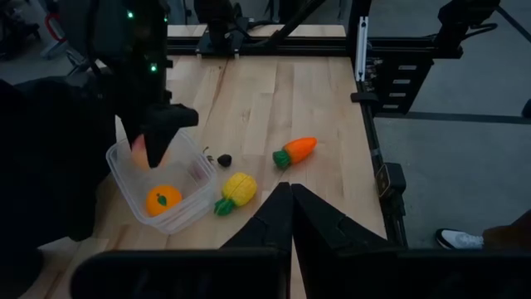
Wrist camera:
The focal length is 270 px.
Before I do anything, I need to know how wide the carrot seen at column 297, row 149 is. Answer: Roughly 1.5 in.
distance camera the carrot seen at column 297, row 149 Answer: Depth: 19.0 in.
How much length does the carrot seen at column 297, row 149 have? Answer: Around 3.4 in long.
